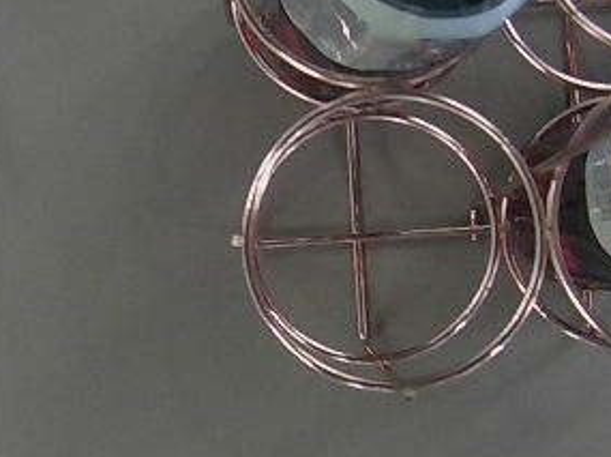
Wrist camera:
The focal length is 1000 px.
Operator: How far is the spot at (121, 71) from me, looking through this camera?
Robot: Maybe 38.9 cm.
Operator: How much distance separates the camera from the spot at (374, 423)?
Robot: Close to 38.9 cm.
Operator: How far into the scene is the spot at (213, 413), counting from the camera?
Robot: I'd say 38.8 cm.
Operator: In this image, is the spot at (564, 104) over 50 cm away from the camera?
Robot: Nope.
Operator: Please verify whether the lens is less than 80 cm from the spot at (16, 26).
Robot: Yep.
